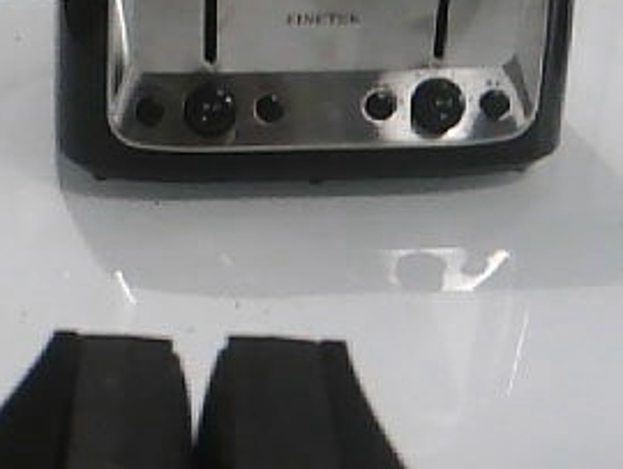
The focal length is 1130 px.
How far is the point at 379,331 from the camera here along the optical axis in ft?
1.56

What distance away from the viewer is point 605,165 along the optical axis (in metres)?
0.64

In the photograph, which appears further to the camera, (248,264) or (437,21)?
(437,21)

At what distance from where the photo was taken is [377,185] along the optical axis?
1.966 feet

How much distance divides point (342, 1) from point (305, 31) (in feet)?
0.07

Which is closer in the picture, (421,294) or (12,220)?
(421,294)

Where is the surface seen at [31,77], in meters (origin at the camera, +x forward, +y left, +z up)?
(0.714, 0.181, 0.101)

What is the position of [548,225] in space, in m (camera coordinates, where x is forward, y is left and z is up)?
(0.570, -0.115, 0.005)

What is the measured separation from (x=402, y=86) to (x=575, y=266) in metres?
0.12

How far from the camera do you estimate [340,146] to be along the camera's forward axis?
22.37 inches

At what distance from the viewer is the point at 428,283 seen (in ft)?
1.68

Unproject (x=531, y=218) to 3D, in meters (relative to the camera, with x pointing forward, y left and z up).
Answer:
(0.577, -0.109, 0.009)

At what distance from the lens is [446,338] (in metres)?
0.47

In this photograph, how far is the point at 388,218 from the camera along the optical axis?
568 millimetres

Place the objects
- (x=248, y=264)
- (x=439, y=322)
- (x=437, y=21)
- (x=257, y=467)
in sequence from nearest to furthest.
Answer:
(x=257, y=467) → (x=439, y=322) → (x=248, y=264) → (x=437, y=21)

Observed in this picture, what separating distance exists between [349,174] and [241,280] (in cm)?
10.6

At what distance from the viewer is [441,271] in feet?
1.71

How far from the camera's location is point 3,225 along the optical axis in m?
0.54

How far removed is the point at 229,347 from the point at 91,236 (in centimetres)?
43.0

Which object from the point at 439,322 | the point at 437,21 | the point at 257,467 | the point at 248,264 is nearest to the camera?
the point at 257,467

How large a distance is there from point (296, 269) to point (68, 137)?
0.14 metres

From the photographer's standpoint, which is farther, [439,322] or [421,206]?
[421,206]

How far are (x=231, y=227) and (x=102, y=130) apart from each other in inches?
3.19
